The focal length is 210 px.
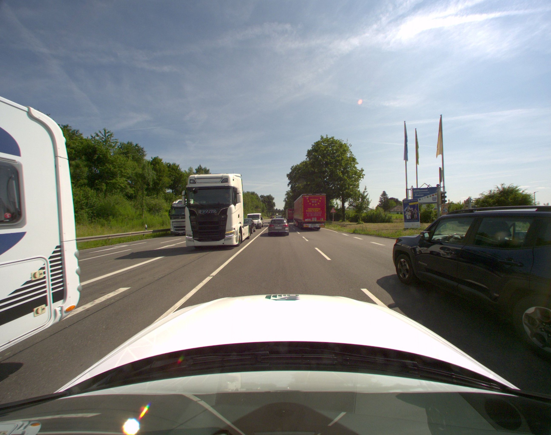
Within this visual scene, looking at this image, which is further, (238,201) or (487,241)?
(238,201)

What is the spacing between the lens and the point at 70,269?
2.32 m

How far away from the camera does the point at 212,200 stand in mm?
11799

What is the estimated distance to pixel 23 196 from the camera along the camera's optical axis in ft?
6.32

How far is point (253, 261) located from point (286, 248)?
336cm

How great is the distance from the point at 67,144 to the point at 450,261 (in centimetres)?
558

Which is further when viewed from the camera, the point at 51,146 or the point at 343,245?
the point at 343,245

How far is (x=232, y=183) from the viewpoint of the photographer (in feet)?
33.0

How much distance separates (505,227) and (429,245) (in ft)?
4.24

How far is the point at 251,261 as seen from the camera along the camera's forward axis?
718 centimetres

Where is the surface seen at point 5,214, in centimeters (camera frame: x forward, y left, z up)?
(189, 251, 2)

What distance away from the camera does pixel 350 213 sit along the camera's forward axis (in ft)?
173

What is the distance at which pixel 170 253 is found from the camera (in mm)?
9499

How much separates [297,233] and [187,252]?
11.4m

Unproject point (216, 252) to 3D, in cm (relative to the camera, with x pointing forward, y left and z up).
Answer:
(920, 282, -159)

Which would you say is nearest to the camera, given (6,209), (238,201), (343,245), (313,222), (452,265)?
(6,209)

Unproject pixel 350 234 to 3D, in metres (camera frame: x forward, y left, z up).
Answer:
(17.73, -6.08, -1.55)

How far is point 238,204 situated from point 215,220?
5.43 ft

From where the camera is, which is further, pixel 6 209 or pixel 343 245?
pixel 343 245

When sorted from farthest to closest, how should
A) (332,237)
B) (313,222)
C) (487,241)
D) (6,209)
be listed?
(313,222)
(332,237)
(487,241)
(6,209)

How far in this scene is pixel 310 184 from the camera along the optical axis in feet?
134

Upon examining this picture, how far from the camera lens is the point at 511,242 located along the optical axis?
2.81 meters

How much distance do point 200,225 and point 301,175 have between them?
104 feet
